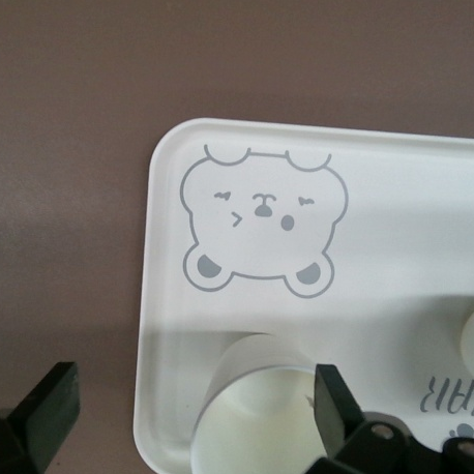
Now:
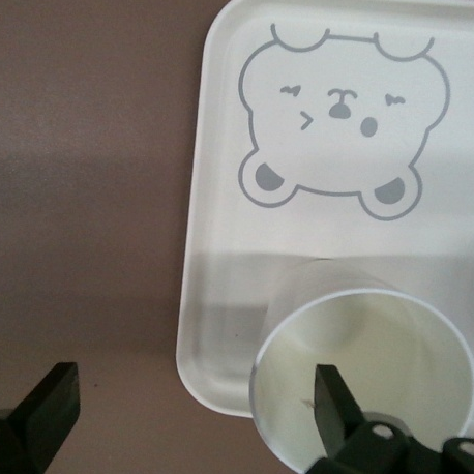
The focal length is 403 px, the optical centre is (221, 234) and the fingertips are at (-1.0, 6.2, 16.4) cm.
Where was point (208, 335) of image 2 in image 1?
[162, 406]
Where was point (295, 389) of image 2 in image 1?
[237, 453]
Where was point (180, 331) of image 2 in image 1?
[136, 404]
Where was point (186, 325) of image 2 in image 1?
[142, 397]
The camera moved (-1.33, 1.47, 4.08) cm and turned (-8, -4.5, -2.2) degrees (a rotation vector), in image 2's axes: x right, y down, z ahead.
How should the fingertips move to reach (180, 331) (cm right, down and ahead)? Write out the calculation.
Match in image 1: (136, 404)
Lens distortion: small, but there's too little parallax to triangulate reliably
Depth ≈ 21.9 cm
Right of the camera = (x - centre x) × depth / focal length = (180 - 221) × 21.9 / 403 = -2.2 cm
Down from the camera = (y - centre y) × depth / focal length = (331 - 234) × 21.9 / 403 = 5.3 cm
From the fingertips = (right, down, depth) - fingertips = (-2.2, 5.3, 21.9) - (-1.0, 6.2, 16.4) = (-1.2, -0.9, 5.5) cm
If I closed now, would that point be between the fingertips? no
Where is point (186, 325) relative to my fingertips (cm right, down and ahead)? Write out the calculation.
Match in image 1: (142, 397)
Lens distortion: small, but there's too little parallax to triangulate reliably
Depth ≈ 22.2 cm
Right of the camera = (x - centre x) × depth / focal length = (186 - 221) × 22.2 / 403 = -1.9 cm
Down from the camera = (y - centre y) × depth / focal length = (325 - 234) × 22.2 / 403 = 5.0 cm
From the fingertips = (right, down, depth) - fingertips = (-1.9, 5.0, 22.2) - (-1.0, 6.2, 16.4) = (-0.9, -1.2, 5.8) cm
If I closed now, would that point be between the fingertips? no
